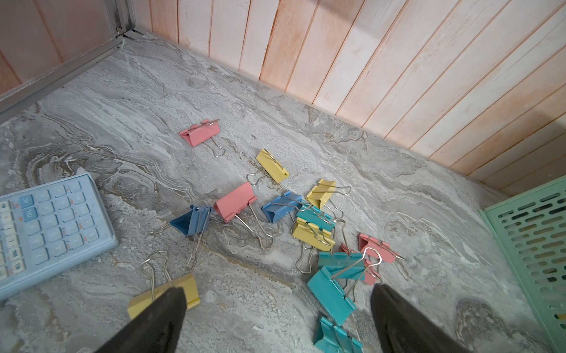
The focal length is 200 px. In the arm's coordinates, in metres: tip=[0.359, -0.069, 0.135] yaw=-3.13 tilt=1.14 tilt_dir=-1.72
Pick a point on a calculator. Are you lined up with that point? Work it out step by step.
Calculator: pixel (56, 227)
Going straight down, the gripper lands at: (235, 316)
Error right in the picture ≈ -0.160 m
Error up in the picture ≈ 0.055 m
Picture right, in the arm's axes = (cos(yaw), sin(yaw)) = (cos(-3.13), sin(-3.13)) = (-1.000, -0.012)
Picture up, in the arm's axes = (-sin(yaw), cos(yaw)) = (0.012, -1.000)
Move = error right * picture right + error up * picture up = -0.160 * (-1.000, -0.012) + 0.055 * (0.012, -1.000) = (0.161, -0.053) m
Goal = tip + move = (0.359, -0.069) + (0.161, -0.053) = (0.520, -0.122) m
Length of the move = sqrt(0.161^2 + (-0.053)^2) = 0.169 m
Lined up (within 0.02 m)? 0.169 >= 0.02, so no
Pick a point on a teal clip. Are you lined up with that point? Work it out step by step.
Teal clip: pixel (333, 341)
Going straight down, the gripper lands at: (235, 316)
Error right in the picture ≈ 0.093 m
Error up in the picture ≈ -0.018 m
Picture right, in the arm's axes = (cos(yaw), sin(yaw)) = (cos(-3.13), sin(-3.13)) = (-1.000, -0.012)
Picture up, in the arm's axes = (-sin(yaw), cos(yaw)) = (0.012, -1.000)
Move = error right * picture right + error up * picture up = 0.093 * (-1.000, -0.012) + (-0.018) * (0.012, -1.000) = (-0.093, 0.017) m
Goal = tip + move = (0.359, -0.069) + (-0.093, 0.017) = (0.266, -0.052) m
Length of the move = sqrt((-0.093)^2 + 0.017^2) = 0.095 m
Lined up (within 0.02 m)? 0.095 >= 0.02, so no
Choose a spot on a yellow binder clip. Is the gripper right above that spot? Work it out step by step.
Yellow binder clip: pixel (270, 163)
Going straight down, the gripper lands at: (235, 316)
Error right in the picture ≈ 0.025 m
Error up in the picture ≈ 0.175 m
Picture right, in the arm's axes = (cos(yaw), sin(yaw)) = (cos(-3.13), sin(-3.13)) = (-1.000, -0.012)
Picture up, in the arm's axes = (-sin(yaw), cos(yaw)) = (0.012, -1.000)
Move = error right * picture right + error up * picture up = 0.025 * (-1.000, -0.012) + 0.175 * (0.012, -1.000) = (-0.023, -0.175) m
Goal = tip + move = (0.359, -0.069) + (-0.023, -0.175) = (0.336, -0.244) m
Length of the move = sqrt((-0.023)^2 + (-0.175)^2) = 0.177 m
Lined up (within 0.02 m)? 0.177 >= 0.02, so no
